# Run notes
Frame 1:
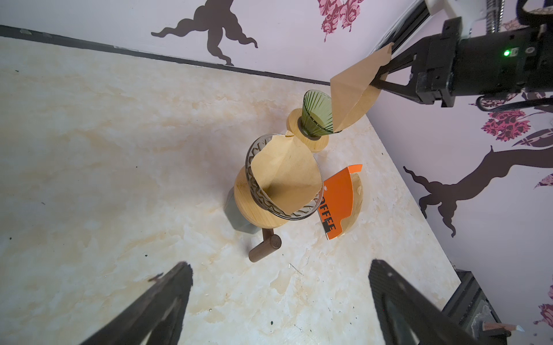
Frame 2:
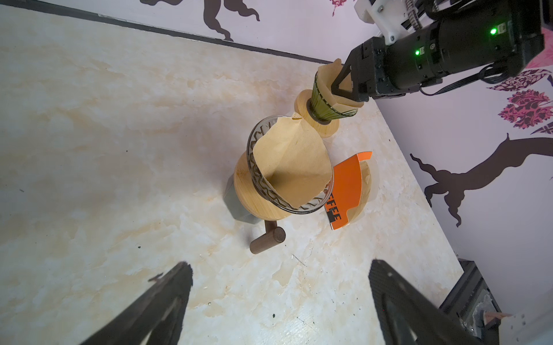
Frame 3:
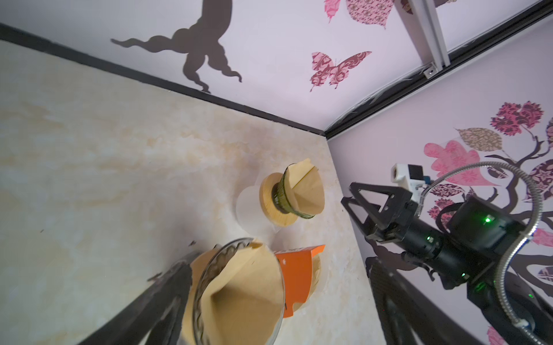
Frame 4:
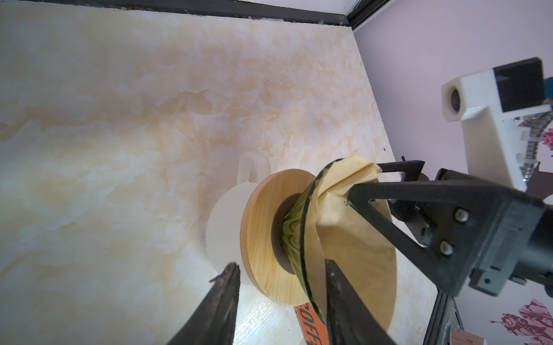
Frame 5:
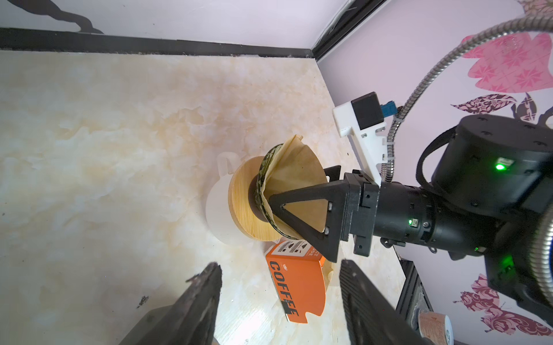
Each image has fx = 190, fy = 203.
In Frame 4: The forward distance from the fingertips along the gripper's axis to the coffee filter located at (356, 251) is four centimetres.
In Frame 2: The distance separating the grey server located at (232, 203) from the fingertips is twenty-five centimetres.
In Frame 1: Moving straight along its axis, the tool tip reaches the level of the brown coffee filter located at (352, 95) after twenty-five centimetres.
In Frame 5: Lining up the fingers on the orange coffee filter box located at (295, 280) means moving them three centimetres right and nineteen centimetres down.
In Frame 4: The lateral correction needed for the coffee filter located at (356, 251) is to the right.
